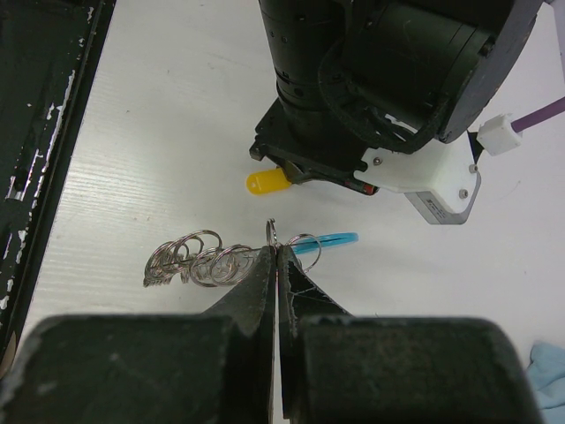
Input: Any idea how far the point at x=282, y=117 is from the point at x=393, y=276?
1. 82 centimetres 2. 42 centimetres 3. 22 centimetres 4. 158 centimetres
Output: 3.
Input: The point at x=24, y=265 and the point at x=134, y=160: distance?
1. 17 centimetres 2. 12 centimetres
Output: 2.
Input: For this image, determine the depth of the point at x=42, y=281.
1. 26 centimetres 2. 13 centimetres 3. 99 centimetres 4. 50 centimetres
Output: 1.
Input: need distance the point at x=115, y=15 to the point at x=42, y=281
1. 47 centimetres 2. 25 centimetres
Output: 2.
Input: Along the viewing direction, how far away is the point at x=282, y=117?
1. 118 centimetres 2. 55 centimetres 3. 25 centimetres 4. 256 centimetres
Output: 3.
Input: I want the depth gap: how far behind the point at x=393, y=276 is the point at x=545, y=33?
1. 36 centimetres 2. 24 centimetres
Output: 2.
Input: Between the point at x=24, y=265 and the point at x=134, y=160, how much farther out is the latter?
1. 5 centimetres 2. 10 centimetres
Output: 1.
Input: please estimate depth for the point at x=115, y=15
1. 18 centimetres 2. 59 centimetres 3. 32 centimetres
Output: 3.
